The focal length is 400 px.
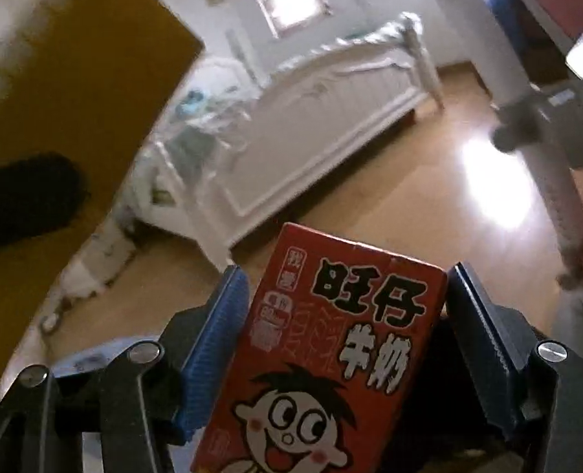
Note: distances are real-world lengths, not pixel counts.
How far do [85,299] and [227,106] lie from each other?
1.832 m

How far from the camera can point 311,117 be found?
1988 millimetres

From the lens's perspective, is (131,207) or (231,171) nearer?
(231,171)

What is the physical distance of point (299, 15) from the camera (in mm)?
3722

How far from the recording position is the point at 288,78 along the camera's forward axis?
1.859m

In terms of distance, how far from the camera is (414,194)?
1.732 m

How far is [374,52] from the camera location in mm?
2174

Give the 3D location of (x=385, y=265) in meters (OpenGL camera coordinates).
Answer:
(0.028, -0.009, -0.119)

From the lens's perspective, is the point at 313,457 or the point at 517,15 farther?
the point at 517,15

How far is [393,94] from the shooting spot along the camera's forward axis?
91.46 inches

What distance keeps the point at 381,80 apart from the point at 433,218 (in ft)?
3.797

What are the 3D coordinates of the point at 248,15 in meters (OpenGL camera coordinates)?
(-0.511, 2.269, -3.713)

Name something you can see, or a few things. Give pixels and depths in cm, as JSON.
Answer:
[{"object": "red milk carton", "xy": [320, 381], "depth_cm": 11.3}, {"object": "white bed", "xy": [327, 108], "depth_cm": 203.8}]

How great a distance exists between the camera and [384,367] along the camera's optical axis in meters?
0.108

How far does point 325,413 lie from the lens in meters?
0.109

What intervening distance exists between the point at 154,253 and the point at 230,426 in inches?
108.91

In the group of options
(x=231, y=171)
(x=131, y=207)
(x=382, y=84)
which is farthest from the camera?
(x=131, y=207)

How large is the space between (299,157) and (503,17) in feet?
5.032
